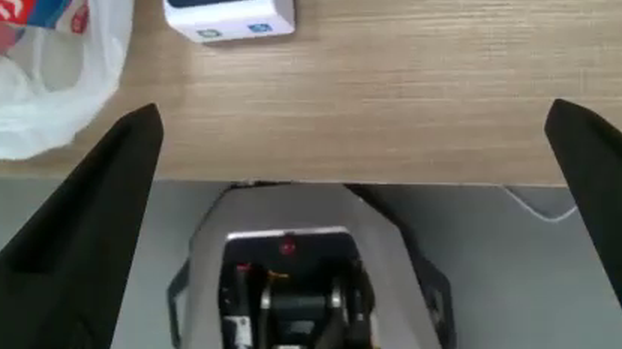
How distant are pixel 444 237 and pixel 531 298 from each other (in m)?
0.231

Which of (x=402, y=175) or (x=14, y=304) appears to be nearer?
(x=14, y=304)

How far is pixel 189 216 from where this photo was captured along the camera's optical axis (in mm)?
1192

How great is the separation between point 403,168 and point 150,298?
1033 millimetres

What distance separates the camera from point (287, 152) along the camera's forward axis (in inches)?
15.54

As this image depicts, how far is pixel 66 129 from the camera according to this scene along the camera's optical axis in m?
0.425

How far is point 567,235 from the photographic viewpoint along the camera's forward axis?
1093mm

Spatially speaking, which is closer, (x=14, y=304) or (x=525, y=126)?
(x=14, y=304)

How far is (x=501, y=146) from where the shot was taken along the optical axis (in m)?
0.354

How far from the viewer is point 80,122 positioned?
0.425 m

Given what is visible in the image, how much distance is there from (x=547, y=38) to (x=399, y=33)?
106 millimetres

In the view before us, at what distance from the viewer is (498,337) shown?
1.137m

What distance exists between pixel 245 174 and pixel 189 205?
0.825m

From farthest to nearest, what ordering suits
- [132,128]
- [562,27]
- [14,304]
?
1. [562,27]
2. [132,128]
3. [14,304]

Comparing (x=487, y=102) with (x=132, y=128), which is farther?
(x=487, y=102)

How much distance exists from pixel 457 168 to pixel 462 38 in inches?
3.83

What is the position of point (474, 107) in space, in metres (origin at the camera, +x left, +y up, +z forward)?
(-0.120, 0.050, 0.358)

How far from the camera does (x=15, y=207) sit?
53.63 inches

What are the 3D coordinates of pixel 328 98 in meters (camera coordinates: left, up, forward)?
(-0.014, 0.061, 0.385)

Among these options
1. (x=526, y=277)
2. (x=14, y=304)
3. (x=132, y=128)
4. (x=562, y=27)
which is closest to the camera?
(x=14, y=304)

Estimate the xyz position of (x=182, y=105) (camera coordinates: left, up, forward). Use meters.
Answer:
(0.111, 0.059, 0.417)

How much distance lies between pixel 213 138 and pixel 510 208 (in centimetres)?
89.8

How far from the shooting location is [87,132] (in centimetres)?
44.1
